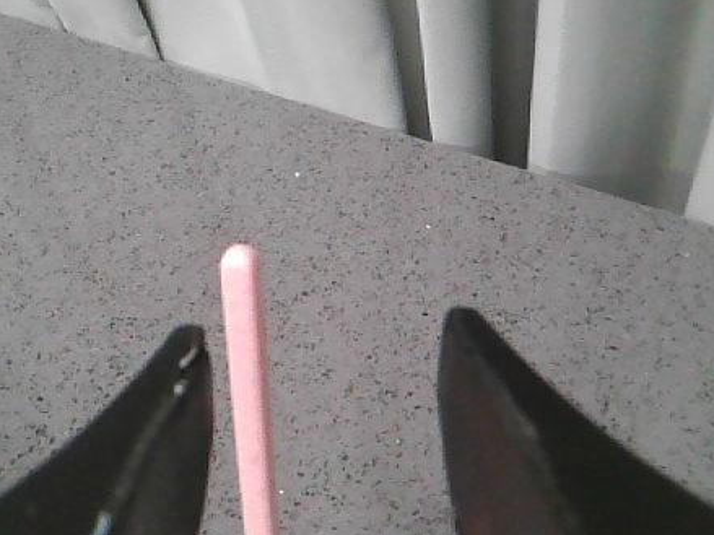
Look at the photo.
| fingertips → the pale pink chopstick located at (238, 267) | 1.9 inches |
